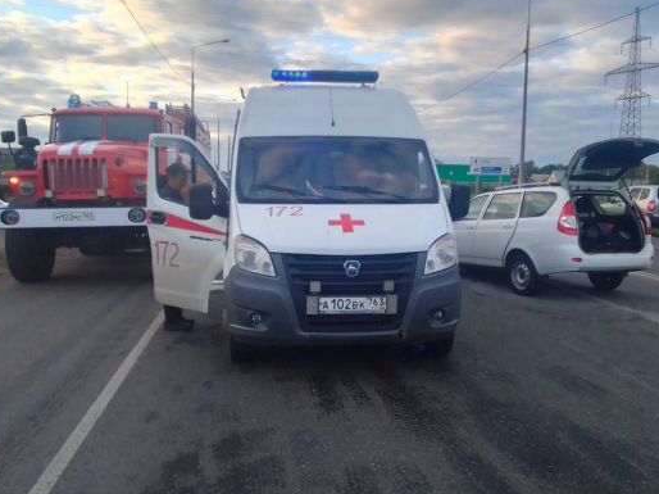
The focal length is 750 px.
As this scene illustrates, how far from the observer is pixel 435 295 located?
602cm

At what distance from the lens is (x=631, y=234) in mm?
10939

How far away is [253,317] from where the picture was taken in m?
5.93

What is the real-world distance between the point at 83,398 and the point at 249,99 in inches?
131

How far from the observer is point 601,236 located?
1118 centimetres

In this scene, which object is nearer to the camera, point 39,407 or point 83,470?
point 83,470

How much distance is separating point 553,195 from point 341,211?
5.24 meters

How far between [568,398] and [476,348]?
1.72 meters

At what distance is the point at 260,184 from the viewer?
266 inches

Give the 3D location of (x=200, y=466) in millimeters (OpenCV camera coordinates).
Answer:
(-758, 1289, 4438)

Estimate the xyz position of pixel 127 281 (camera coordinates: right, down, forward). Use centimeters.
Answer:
(-333, 57, 1244)

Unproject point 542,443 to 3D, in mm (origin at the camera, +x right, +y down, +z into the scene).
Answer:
(1363, 1253, 4787)

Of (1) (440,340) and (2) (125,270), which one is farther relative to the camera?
(2) (125,270)

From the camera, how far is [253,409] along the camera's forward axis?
18.0 ft

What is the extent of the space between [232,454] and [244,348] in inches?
77.1

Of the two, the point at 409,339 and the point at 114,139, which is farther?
the point at 114,139

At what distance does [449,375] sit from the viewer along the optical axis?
21.1 feet

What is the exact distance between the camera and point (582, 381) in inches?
246

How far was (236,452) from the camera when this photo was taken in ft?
15.3

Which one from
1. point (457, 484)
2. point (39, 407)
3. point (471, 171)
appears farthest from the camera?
point (471, 171)

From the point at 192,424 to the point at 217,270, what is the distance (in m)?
2.01

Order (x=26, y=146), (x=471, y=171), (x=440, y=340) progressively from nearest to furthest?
(x=440, y=340), (x=26, y=146), (x=471, y=171)

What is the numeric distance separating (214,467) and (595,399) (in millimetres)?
3032
